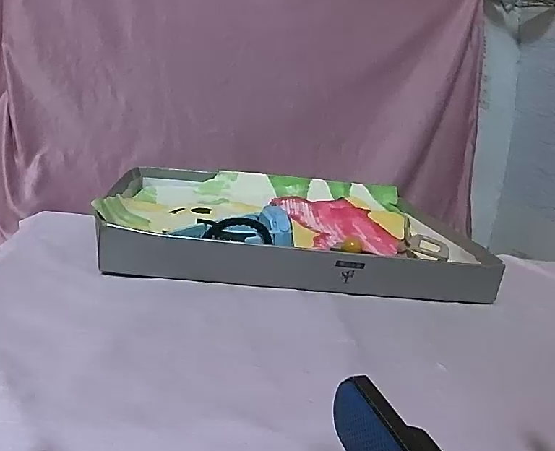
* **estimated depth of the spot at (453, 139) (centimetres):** 128.7
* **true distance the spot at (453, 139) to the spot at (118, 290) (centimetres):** 124.6
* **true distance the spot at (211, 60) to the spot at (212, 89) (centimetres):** 7.7
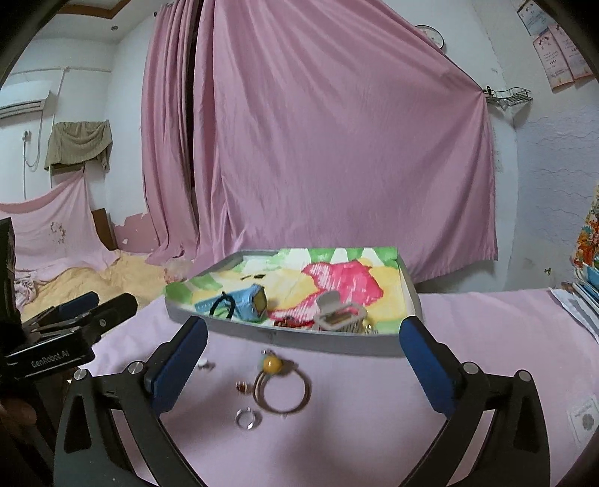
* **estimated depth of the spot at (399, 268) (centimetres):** 38.4
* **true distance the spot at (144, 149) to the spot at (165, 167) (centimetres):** 34.3
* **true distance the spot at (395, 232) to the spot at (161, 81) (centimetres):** 185.0
